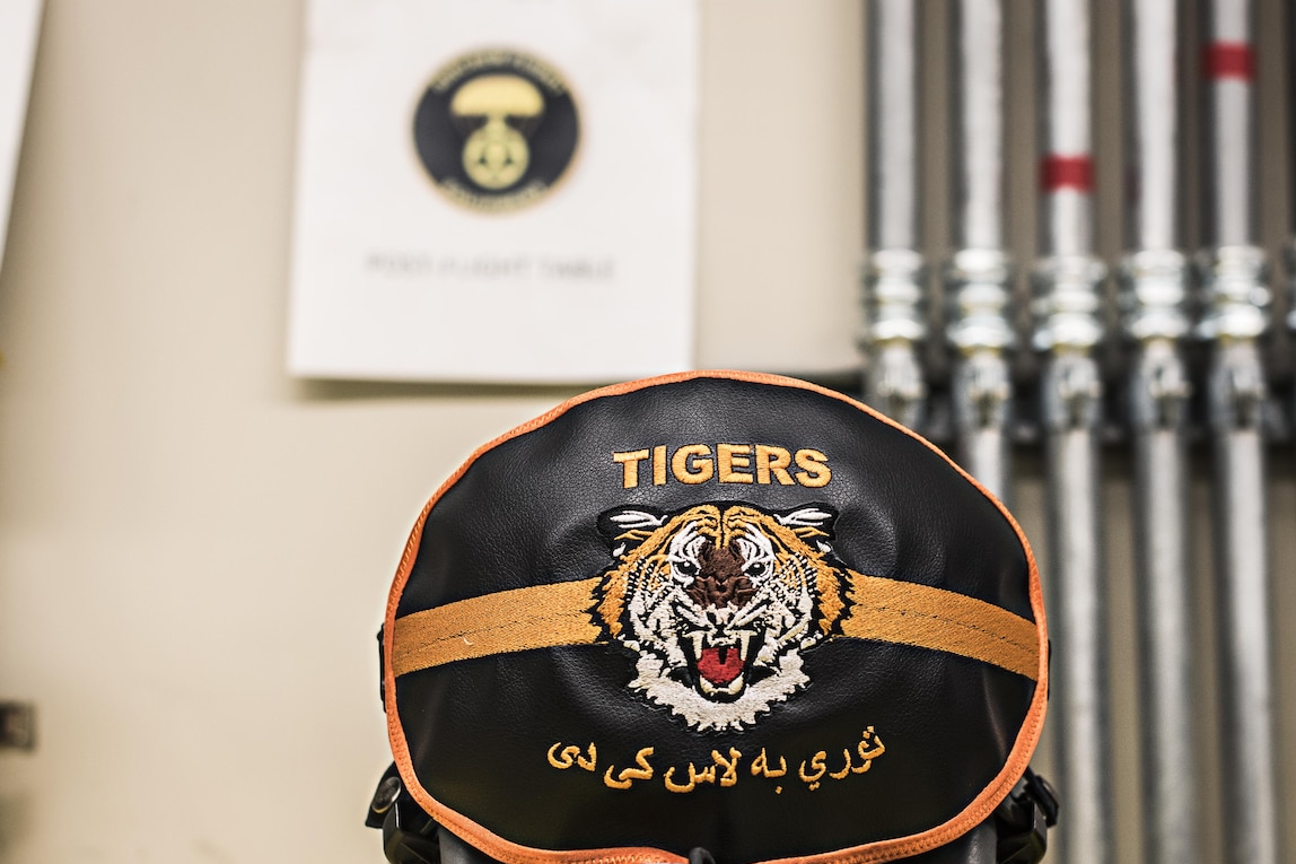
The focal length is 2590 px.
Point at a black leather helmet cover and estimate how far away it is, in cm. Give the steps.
Location: (714, 638)
Edge pixels: (384, 638), (1043, 634)
Span in pixels = sqrt((1043 - 384)^2 + (638 - 634)^2) = 659 px
Physical span: about 23.0 cm
Distance = focal length * physical span / span in pixels = 2590 * 23.0 / 659 = 90.4 cm
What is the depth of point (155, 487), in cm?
134.3
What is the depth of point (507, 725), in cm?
90.2
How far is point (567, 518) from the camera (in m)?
0.90
